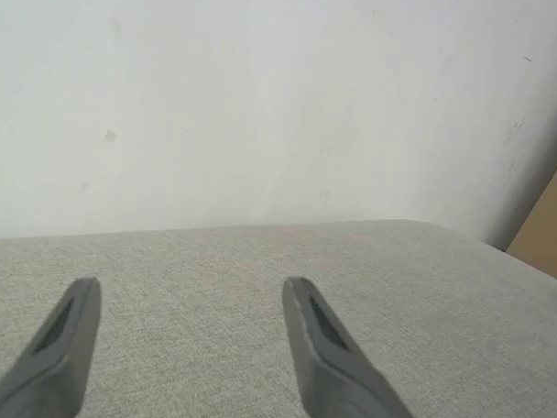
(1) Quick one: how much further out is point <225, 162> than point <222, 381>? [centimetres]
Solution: 30.9
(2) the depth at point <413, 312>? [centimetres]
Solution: 31.8
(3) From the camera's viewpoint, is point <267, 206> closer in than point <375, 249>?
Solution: No.
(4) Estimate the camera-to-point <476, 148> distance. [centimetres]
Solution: 84.9
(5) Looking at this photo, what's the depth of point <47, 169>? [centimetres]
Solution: 37.4
